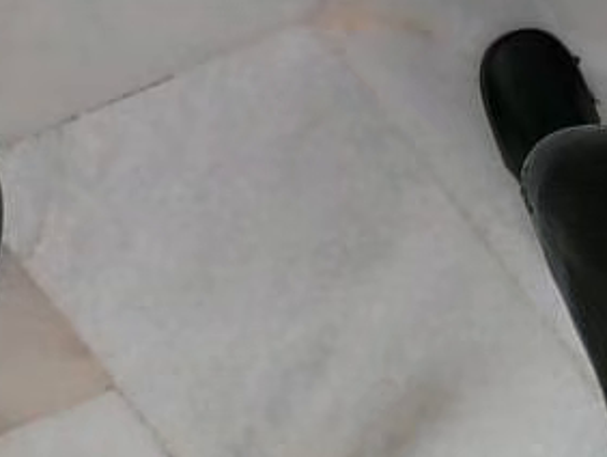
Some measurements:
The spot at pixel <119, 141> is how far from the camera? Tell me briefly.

About 68.1 cm.

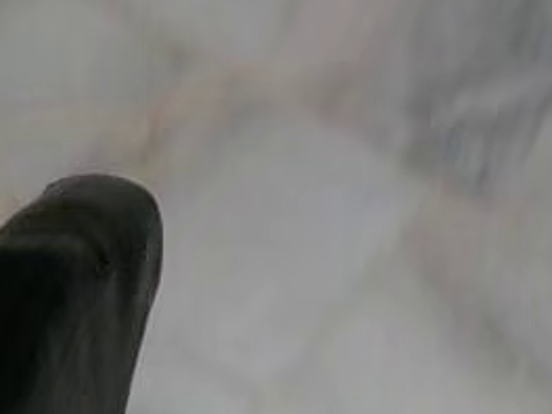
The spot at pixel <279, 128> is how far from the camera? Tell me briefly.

About 68.7 cm.

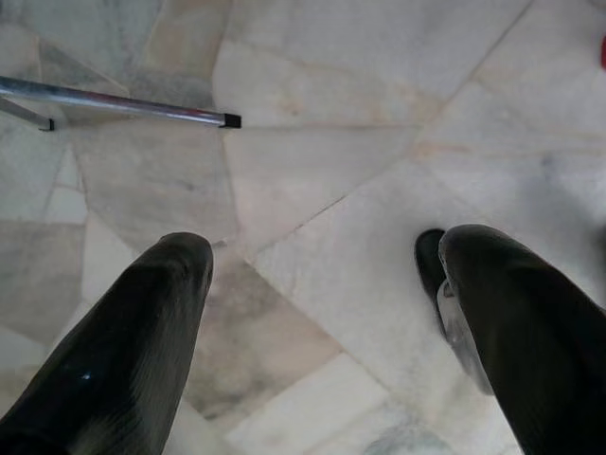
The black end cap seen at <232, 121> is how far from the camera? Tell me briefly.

About 65.3 cm.

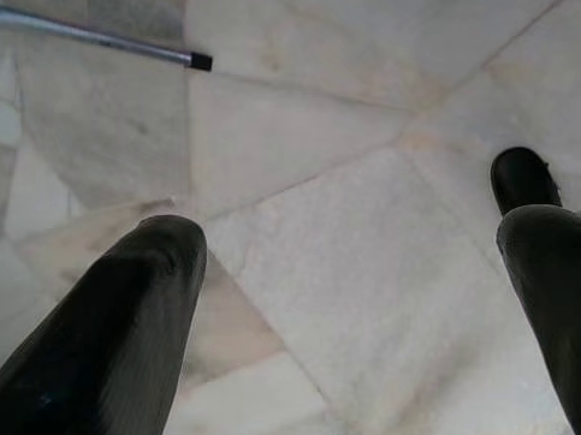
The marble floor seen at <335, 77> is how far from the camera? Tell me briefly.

About 64.4 cm.

